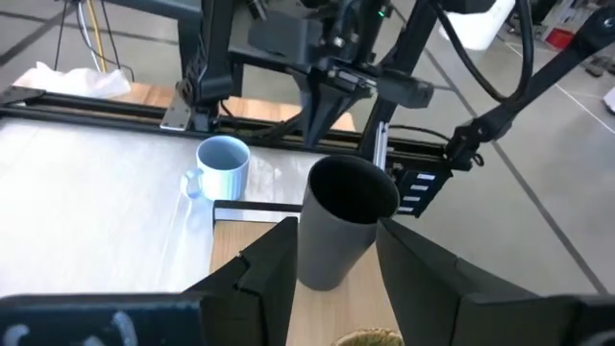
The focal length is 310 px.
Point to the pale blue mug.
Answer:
(221, 165)

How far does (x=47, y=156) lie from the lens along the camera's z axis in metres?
0.577

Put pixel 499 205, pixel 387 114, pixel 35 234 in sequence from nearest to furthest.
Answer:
pixel 35 234, pixel 387 114, pixel 499 205

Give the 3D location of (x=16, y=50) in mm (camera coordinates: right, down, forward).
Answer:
(-2173, -931, 2287)

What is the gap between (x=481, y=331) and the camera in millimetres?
52

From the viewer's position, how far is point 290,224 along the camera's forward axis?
99mm

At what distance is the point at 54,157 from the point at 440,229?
5.660ft

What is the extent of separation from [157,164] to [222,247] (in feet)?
1.167

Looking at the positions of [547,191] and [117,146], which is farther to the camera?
[547,191]

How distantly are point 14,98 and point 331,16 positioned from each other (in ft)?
2.270

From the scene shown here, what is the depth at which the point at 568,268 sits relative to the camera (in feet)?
5.705

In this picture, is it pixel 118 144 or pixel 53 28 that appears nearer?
pixel 118 144

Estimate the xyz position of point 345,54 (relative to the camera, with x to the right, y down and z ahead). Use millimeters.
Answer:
(34, -116, 296)

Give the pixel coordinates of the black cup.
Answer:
[342,221]

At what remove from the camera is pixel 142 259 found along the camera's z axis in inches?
18.77

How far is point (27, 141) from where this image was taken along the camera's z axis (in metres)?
0.592

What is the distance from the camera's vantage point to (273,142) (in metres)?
0.695

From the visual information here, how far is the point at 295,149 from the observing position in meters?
0.703

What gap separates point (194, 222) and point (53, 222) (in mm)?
214
